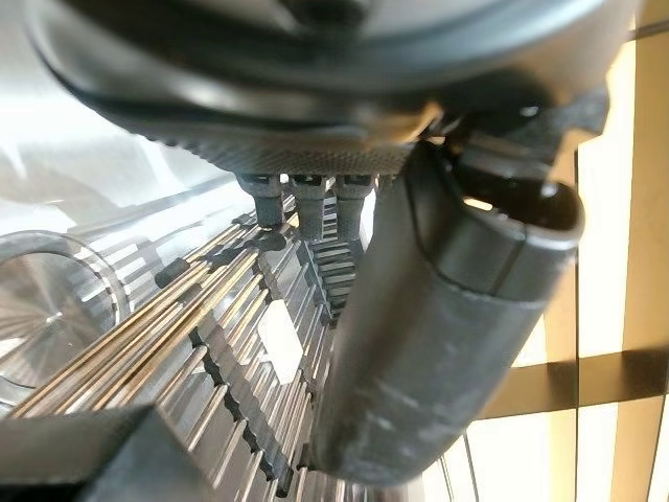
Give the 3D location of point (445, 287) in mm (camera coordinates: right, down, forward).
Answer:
(15, 3, 49)

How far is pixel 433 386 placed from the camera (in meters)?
0.06

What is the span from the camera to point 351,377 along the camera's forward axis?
6.6 centimetres

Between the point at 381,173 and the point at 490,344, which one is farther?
the point at 381,173

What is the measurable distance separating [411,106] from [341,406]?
6.1cm

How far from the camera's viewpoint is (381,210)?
0.06 metres

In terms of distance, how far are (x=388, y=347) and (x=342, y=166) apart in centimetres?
4.5

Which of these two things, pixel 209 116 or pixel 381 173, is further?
pixel 381 173

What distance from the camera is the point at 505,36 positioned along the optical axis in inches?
1.60

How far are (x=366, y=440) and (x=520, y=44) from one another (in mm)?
76

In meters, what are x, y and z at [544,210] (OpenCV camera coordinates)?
(0.034, -0.010, 0.055)

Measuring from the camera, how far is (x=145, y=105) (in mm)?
53

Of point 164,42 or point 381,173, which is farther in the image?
point 381,173

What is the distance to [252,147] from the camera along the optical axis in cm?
6.9

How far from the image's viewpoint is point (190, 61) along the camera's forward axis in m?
0.05

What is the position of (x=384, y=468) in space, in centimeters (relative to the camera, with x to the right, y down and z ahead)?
(0.8, 4.6, 7.2)

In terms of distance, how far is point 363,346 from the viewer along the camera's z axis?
6.2cm

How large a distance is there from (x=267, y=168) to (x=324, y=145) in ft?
0.08

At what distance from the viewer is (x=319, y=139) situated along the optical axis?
0.06 m

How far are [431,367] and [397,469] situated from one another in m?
0.03
